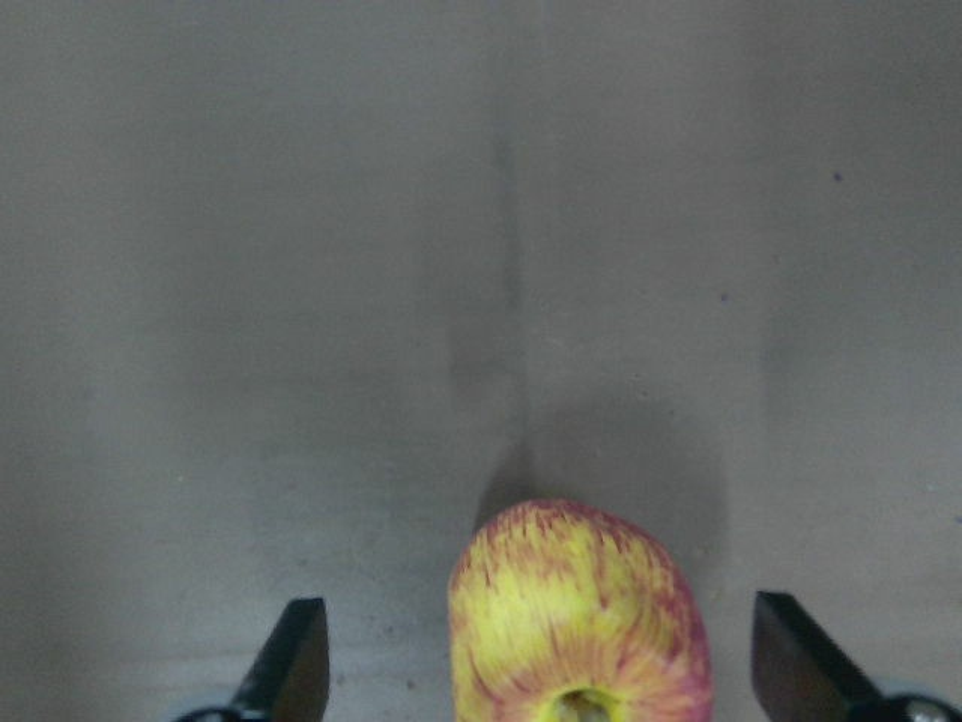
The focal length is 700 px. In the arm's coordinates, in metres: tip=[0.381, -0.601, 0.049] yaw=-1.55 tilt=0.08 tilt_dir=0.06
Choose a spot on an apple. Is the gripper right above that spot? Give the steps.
Apple: pixel (576, 620)
Going straight down, the gripper lands at: (536, 614)
Error right in the picture ≈ 0.008 m
Error up in the picture ≈ 0.003 m
Picture right, in the arm's axes = (cos(yaw), sin(yaw)) = (cos(-1.55), sin(-1.55)) = (0.021, -1.000)
Picture up, in the arm's axes = (-sin(yaw), cos(yaw)) = (1.000, 0.021)
Move = error right · picture right + error up · picture up = 0.008 · (0.021, -1.000) + 0.003 · (1.000, 0.021) = (0.003, -0.008) m
Goal = tip + move = (0.381, -0.601) + (0.003, -0.008) = (0.384, -0.609) m
Length of the move = √(0.003² + (-0.008)²) = 0.009 m
Lined up (within 0.02 m)? 0.009 < 0.02, so yes
